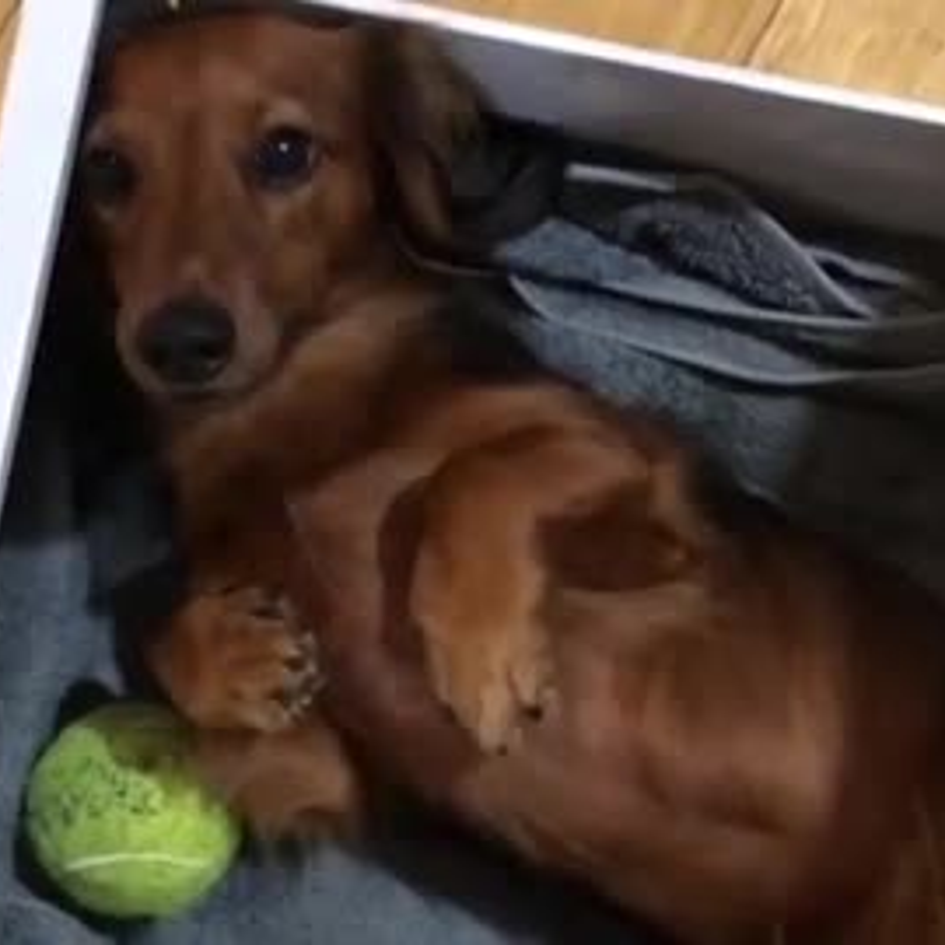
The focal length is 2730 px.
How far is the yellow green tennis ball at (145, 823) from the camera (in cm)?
99.7
